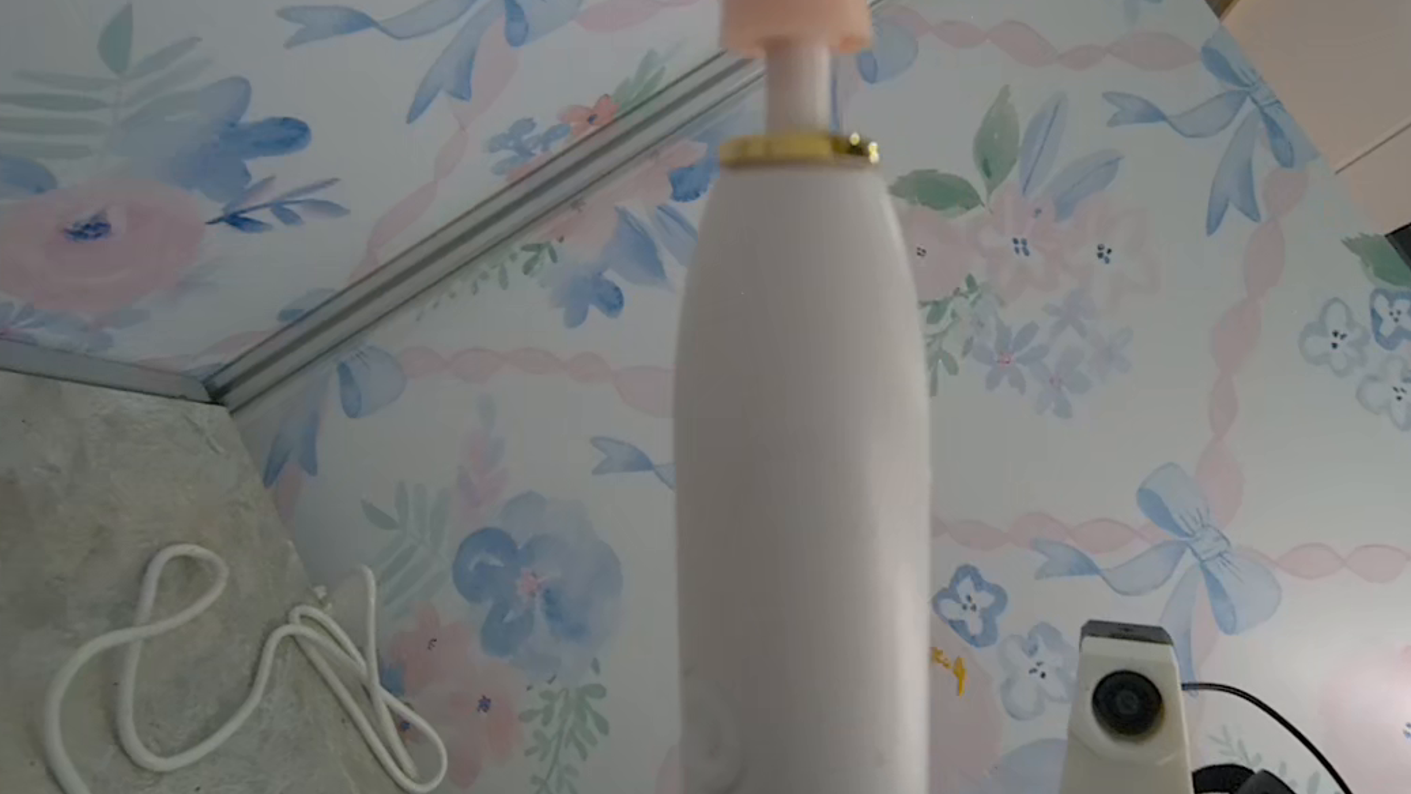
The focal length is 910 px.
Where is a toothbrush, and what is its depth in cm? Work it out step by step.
Position in the image: (796, 357)
Edge pixels: (681, 320), (915, 319)
Size in the image = √((915 - 681)² + (320 - 319)²) = 234 px
Actual size ≈ 2.0 cm
Distance = focal length · actual size / size in the image = 910 · 2.0 / 234 = 7.8 cm
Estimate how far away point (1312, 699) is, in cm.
74.1
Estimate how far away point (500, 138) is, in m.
0.744
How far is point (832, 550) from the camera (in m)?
0.073
